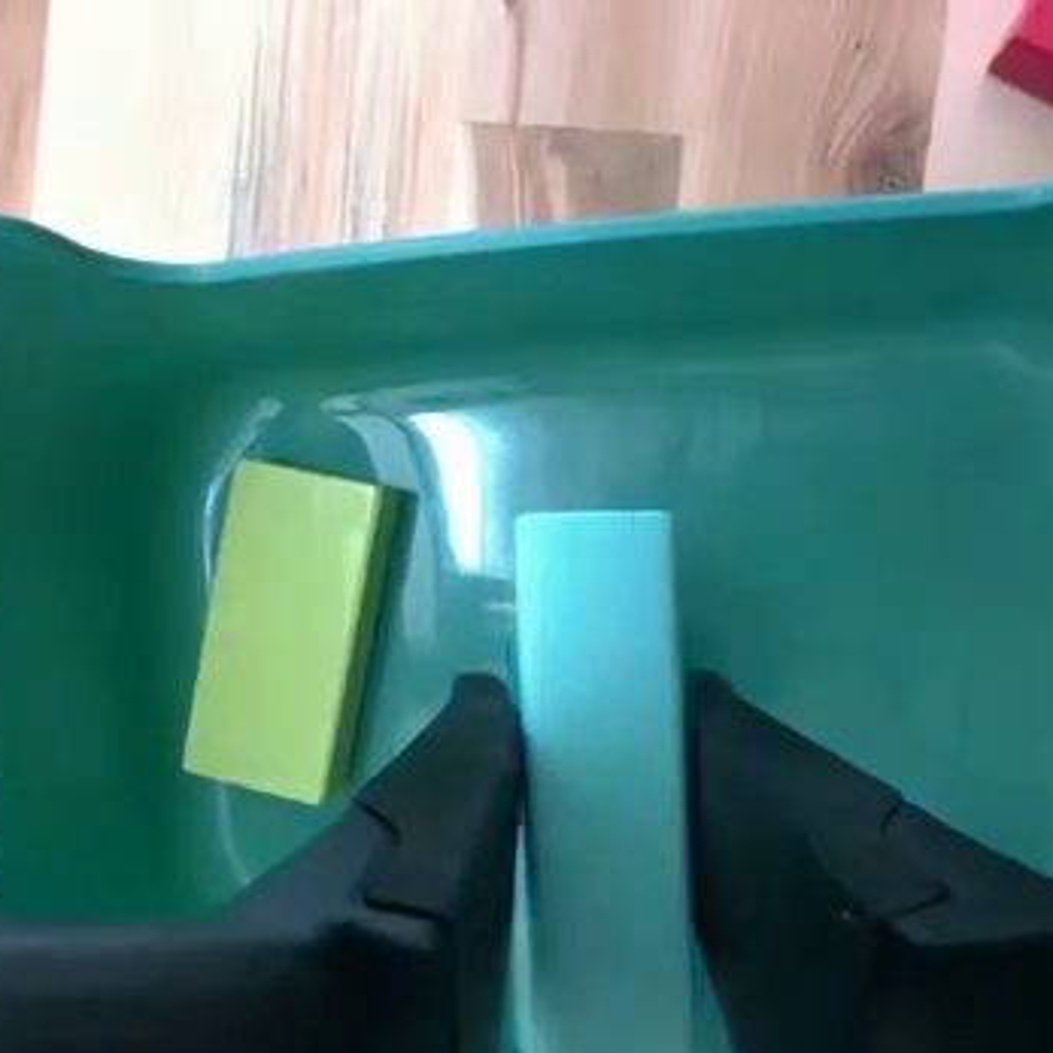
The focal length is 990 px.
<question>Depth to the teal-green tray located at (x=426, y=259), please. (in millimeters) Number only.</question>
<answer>138</answer>
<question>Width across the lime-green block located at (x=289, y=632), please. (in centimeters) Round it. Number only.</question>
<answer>3</answer>
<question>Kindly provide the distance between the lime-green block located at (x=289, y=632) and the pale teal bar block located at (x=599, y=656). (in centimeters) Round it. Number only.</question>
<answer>10</answer>
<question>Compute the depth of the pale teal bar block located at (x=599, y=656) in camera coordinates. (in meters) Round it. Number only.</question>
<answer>0.09</answer>
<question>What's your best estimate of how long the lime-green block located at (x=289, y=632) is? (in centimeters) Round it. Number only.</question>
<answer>6</answer>
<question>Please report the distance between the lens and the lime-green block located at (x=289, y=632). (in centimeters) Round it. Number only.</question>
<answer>18</answer>
